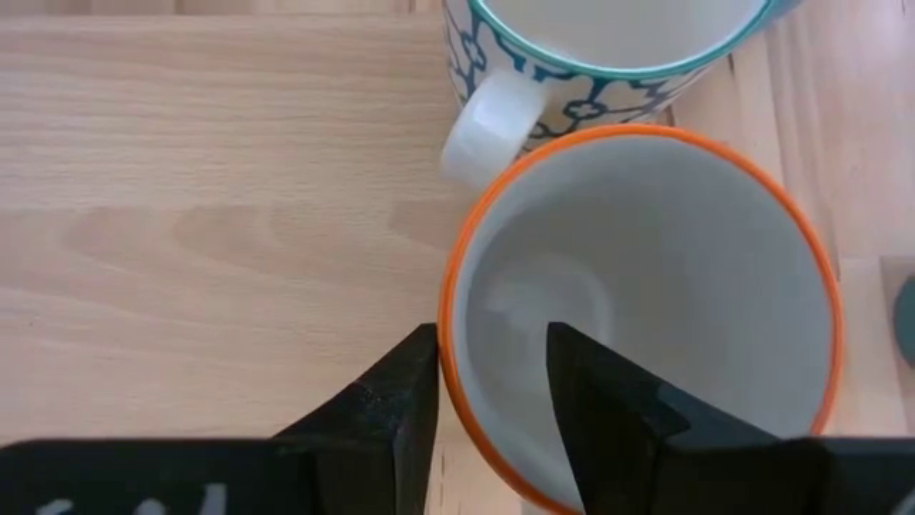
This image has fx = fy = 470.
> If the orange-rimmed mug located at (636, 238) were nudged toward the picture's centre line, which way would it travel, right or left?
left
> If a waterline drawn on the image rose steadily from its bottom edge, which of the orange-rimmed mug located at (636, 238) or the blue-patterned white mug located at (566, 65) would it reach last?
the blue-patterned white mug
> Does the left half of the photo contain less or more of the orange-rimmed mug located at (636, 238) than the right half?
less
